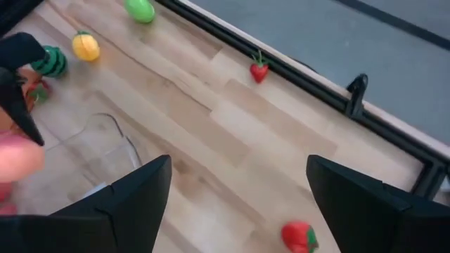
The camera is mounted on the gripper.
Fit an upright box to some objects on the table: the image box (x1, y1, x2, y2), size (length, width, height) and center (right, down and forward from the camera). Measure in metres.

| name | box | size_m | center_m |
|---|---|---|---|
| red toy strawberry | [250, 51, 269, 84] | [0.051, 0.032, 0.028] | [0.060, -0.105, 0.417] |

